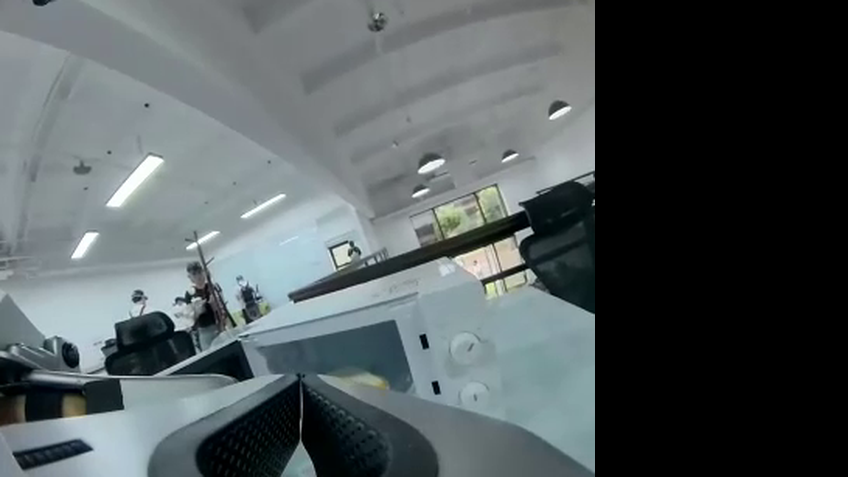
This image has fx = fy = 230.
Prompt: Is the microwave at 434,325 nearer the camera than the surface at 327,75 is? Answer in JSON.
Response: {"estimate": true}

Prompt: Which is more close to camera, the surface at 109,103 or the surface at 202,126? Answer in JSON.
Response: {"estimate": "surface at 109,103"}

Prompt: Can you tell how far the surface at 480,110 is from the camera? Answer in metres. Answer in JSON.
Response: {"estimate_m": 3.83}

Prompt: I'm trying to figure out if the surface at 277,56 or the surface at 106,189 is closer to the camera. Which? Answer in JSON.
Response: {"estimate": "surface at 277,56"}

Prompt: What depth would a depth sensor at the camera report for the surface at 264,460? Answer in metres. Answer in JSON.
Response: {"estimate_m": 0.07}

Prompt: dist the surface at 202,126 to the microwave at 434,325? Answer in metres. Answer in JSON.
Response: {"estimate_m": 3.67}

